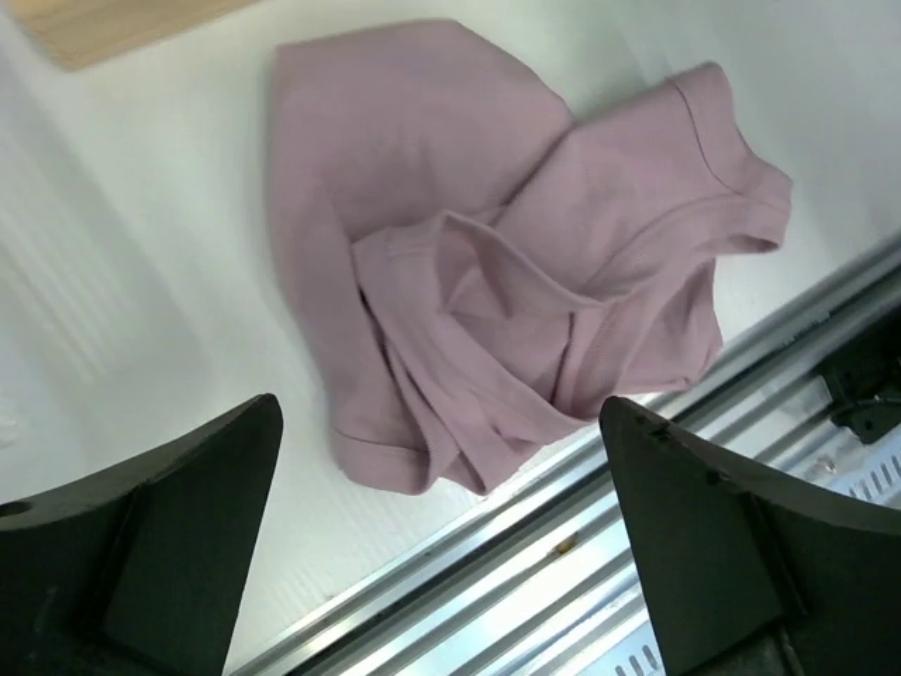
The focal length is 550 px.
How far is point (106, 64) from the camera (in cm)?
27.2
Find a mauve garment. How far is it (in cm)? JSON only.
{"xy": [496, 261], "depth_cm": 27.3}
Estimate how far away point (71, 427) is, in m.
0.269
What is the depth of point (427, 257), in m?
0.252
